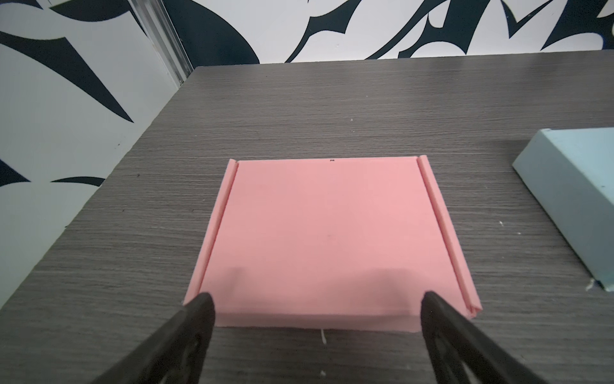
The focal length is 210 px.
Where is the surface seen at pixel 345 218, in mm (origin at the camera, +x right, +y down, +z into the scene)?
(20, 22, 141)

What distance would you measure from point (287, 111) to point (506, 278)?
0.269m

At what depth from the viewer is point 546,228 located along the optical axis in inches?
6.61

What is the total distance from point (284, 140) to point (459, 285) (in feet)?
0.685

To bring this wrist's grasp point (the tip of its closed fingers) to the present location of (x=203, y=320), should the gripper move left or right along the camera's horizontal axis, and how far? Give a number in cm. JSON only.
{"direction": "left", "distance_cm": 4.5}

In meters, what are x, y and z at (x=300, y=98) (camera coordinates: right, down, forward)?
(-0.021, -0.115, 0.311)

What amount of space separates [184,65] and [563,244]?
0.575m

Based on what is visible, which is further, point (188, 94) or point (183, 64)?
point (183, 64)

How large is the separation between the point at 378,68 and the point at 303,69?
122 millimetres

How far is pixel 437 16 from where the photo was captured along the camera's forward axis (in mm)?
351

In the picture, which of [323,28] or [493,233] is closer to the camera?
[493,233]

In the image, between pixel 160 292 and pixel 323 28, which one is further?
pixel 323 28

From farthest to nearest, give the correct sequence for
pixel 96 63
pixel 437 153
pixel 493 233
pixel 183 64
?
pixel 183 64
pixel 96 63
pixel 437 153
pixel 493 233

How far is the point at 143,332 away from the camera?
14.6 centimetres

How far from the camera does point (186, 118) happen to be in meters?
0.302

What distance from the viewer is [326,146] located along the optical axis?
246 millimetres

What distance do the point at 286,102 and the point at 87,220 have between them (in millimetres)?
247

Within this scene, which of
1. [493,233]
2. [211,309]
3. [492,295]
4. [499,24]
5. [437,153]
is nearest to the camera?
[211,309]

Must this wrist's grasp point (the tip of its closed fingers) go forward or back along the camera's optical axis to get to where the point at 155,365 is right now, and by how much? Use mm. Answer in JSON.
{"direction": "back", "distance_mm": 31}

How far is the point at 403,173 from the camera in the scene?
0.523ft

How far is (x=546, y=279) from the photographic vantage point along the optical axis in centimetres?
14.7

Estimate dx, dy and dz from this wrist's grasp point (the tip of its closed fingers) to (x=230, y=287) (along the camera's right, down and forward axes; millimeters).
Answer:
(-46, 3, 25)

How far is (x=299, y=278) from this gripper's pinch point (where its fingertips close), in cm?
2.7

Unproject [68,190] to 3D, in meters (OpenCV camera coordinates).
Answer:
(-0.303, 0.009, 0.264)

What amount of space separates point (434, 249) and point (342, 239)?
5.3 centimetres

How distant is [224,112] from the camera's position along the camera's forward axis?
304 mm

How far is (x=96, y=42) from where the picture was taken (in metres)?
0.293
